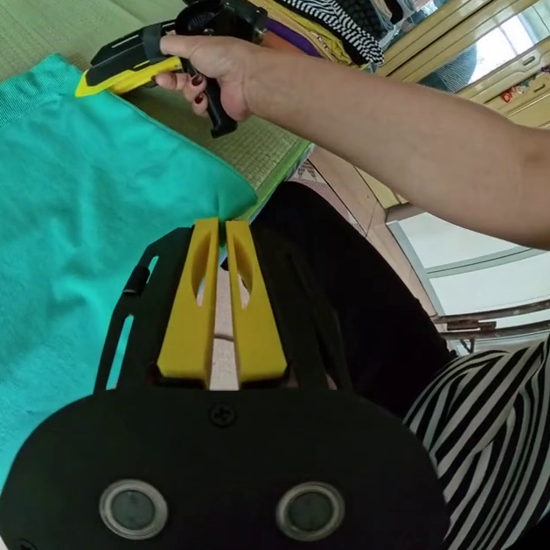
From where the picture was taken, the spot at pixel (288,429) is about 2.1 inches away.
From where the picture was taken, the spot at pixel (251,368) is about 2.7 inches away.
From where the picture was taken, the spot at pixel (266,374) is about 2.7 inches away.
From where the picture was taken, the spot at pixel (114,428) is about 1.7 inches away.
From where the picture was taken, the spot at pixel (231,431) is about 2.0 inches away.
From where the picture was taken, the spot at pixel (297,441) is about 2.0 inches away.
